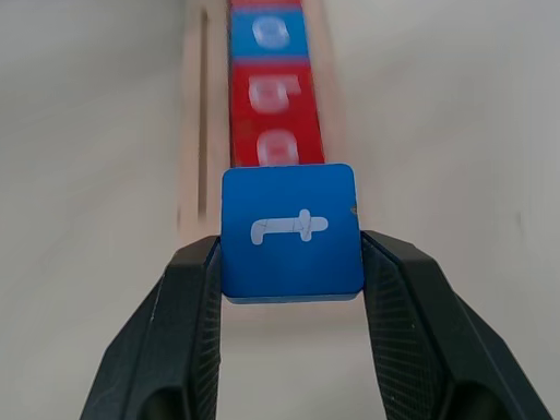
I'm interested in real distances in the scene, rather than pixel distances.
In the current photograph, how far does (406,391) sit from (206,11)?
196 mm

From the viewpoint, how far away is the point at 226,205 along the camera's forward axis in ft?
0.325

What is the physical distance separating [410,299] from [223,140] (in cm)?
12.2

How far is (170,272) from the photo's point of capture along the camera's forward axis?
0.076 m

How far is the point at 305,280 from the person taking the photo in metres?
0.092

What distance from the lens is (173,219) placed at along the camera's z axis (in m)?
0.159

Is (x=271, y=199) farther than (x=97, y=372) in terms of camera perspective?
Yes

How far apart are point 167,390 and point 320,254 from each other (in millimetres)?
46

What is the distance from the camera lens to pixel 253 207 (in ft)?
0.322

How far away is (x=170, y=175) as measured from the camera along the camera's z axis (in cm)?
16.8

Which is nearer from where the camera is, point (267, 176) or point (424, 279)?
point (424, 279)

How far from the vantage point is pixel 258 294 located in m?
0.093

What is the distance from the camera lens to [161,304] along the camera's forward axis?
6.9cm

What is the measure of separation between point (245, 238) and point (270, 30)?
4.74 inches

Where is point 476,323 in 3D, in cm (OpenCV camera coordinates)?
(3.0, 1.7, 6.6)

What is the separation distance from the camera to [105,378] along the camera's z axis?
0.060 metres

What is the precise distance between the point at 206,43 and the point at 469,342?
0.179m

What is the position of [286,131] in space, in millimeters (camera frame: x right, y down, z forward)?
(2, -29, 160)

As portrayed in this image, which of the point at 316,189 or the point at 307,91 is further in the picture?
the point at 307,91

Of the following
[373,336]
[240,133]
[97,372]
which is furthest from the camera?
[240,133]

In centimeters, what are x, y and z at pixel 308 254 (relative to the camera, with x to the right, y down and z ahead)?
(0.6, 1.0, 9.4)

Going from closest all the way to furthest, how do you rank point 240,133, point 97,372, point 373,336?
point 97,372
point 373,336
point 240,133

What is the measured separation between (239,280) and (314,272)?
0.017m
